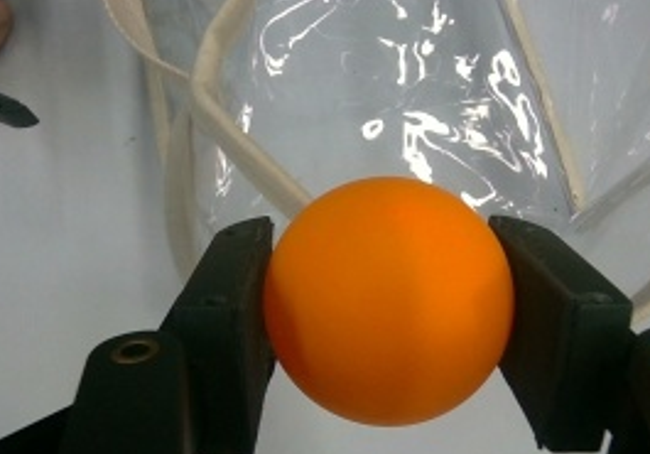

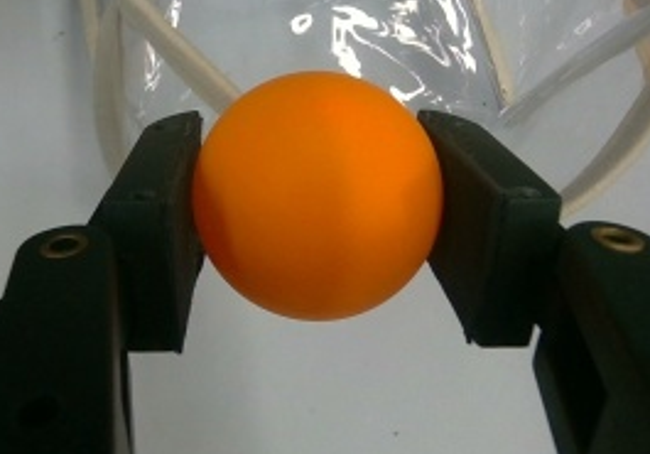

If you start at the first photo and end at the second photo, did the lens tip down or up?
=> down
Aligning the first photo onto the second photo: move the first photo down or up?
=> up
